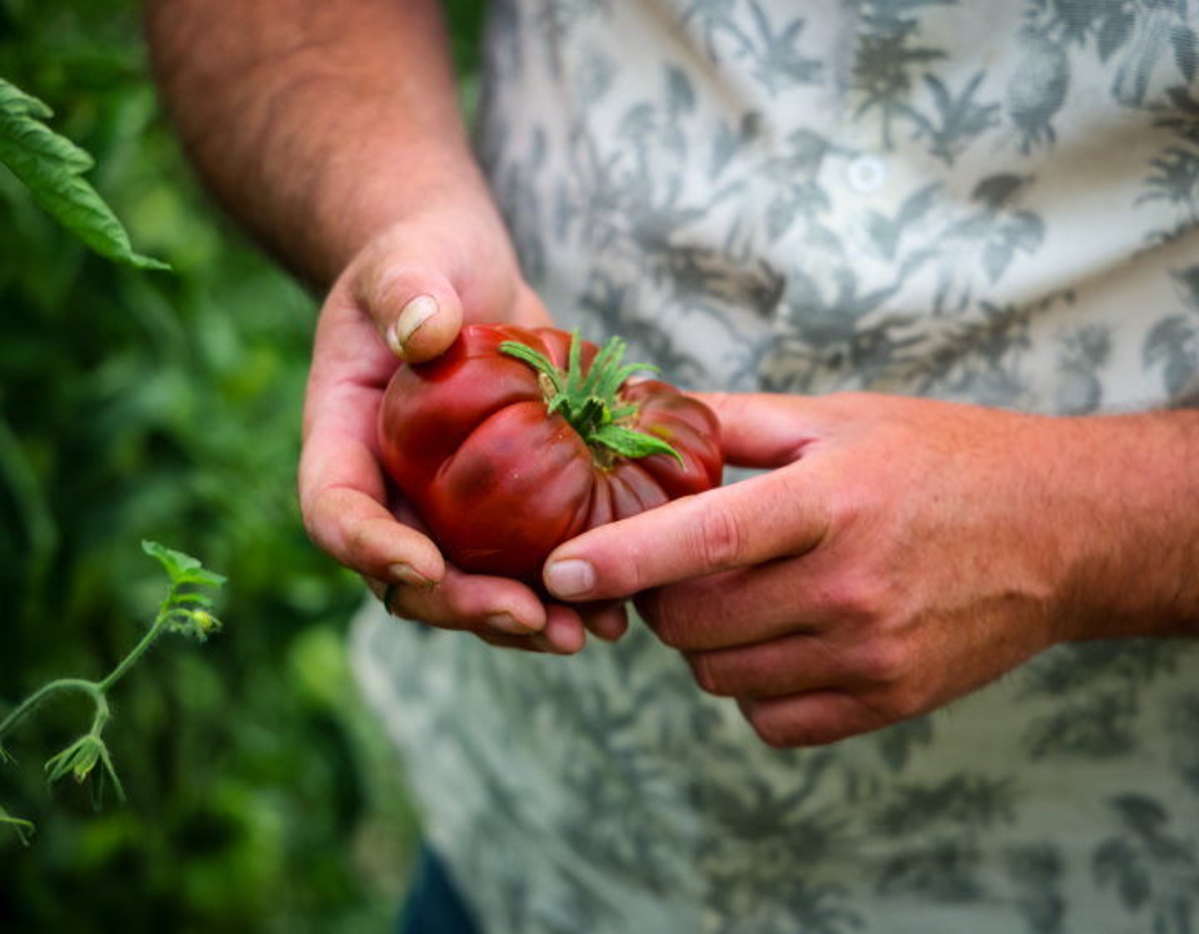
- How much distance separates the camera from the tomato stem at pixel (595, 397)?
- Approximately 37.1 cm.
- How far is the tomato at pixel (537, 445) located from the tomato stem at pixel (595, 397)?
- 2.6 cm or so.
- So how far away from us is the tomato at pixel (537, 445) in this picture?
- It's roughly 35.8 cm from the lens.
